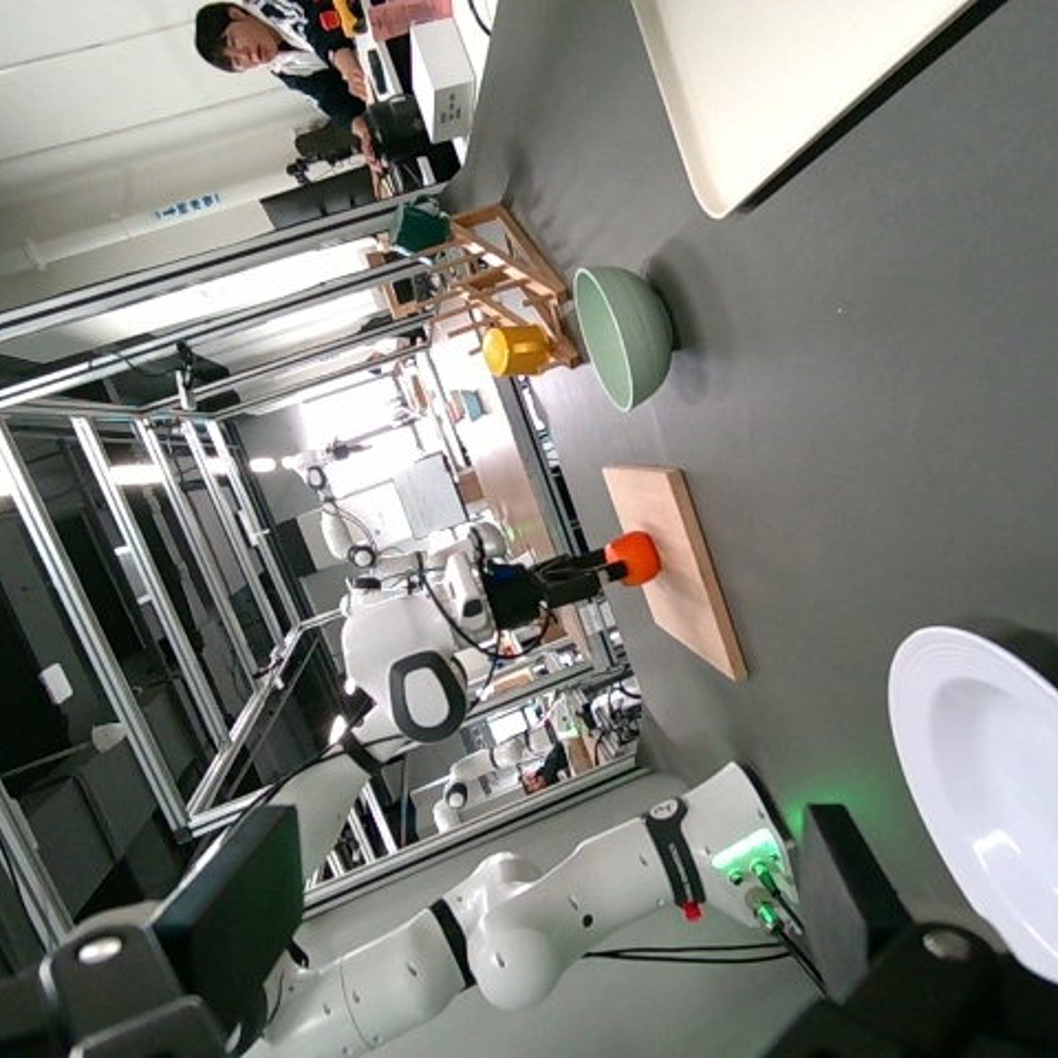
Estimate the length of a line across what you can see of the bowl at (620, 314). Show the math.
Real size ≈ 11.4 cm
Opposite edges: (605, 267), (648, 395)
Apparent size = √((648 - 605)² + (395 - 267)²) = 135 px
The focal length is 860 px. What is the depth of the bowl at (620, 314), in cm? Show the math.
Depth = focal length · real size / apparent size = 860 · 11.4 / 135 = 72.6 cm
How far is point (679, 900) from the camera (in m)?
1.016
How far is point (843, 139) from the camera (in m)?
0.417
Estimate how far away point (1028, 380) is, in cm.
35.5
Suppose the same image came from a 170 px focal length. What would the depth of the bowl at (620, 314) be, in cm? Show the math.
Depth = focal length · real size / apparent size = 170 · 11.4 / 135 = 14.4 cm
